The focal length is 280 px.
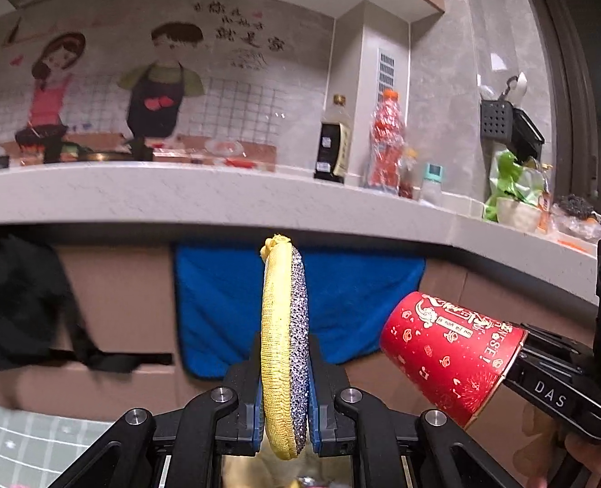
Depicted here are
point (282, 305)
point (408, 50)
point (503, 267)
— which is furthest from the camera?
point (408, 50)

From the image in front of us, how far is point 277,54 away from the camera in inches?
30.22

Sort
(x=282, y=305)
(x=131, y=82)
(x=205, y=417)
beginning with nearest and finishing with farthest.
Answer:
(x=205, y=417) → (x=282, y=305) → (x=131, y=82)

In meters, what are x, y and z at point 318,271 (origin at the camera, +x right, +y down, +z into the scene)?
(0.021, 0.032, 0.329)

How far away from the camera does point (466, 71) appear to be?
0.565 meters

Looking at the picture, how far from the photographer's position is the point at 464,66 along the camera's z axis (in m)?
0.570

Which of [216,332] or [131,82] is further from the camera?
[131,82]

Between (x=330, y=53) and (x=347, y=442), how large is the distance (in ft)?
3.533

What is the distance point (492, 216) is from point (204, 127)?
82.4cm

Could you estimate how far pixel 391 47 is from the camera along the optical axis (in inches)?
28.04

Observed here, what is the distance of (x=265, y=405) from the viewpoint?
0.248ft

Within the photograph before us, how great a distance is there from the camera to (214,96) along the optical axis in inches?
28.76

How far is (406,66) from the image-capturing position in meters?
0.749

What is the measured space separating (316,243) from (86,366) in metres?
0.329

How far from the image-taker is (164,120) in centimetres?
69.0

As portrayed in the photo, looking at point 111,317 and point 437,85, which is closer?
point 111,317

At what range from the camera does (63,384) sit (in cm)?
22.6

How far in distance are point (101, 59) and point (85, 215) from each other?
75.8 centimetres

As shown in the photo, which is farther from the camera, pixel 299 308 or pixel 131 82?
pixel 131 82

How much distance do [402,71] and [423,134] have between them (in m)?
0.239

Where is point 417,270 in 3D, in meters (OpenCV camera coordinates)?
(0.182, 0.038, 0.405)

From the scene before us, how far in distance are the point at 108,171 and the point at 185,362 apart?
222 millimetres

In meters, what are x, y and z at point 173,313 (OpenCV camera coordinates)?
(-0.139, 0.074, 0.276)
